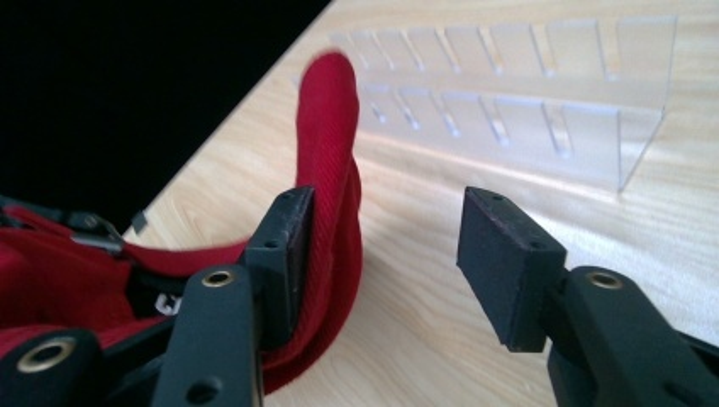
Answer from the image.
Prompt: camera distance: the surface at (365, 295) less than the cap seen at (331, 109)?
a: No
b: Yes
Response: a

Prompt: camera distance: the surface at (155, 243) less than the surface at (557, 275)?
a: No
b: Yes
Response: a

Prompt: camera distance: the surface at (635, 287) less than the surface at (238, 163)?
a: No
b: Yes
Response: b

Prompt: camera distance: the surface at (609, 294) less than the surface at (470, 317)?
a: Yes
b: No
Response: a

